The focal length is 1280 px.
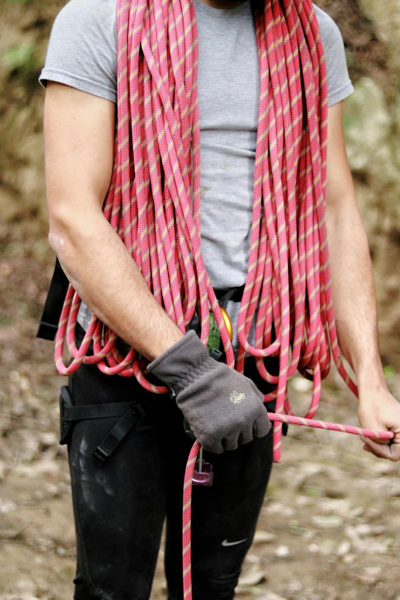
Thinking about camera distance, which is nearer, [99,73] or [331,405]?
[99,73]

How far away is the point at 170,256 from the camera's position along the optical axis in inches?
111

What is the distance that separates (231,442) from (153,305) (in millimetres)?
348

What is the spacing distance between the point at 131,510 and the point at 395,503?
3.40 m

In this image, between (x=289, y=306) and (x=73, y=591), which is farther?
(x=73, y=591)

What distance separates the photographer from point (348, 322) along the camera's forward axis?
3.34 metres

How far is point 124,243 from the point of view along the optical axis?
2864mm

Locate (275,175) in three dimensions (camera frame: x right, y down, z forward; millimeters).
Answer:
(177, -292, 3016)

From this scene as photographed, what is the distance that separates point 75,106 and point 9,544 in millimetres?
3098

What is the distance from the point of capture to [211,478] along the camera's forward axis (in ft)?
10.1

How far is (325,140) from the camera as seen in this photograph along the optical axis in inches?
125

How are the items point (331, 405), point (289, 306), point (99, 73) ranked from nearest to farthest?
point (99, 73)
point (289, 306)
point (331, 405)

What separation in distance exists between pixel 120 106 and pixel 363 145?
5078 mm

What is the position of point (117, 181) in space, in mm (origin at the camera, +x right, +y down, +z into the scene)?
(-179, -257, 2791)

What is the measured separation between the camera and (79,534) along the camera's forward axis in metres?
3.09

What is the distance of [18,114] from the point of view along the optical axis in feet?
29.4

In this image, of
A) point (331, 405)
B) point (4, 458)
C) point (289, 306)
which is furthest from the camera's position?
point (331, 405)

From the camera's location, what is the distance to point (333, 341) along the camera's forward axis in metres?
3.36

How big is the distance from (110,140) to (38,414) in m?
4.55

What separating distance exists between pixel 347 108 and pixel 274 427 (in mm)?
4648

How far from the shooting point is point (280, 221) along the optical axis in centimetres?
303

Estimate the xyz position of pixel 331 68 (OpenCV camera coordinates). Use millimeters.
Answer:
(341, -601, 3328)

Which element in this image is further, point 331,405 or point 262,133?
point 331,405
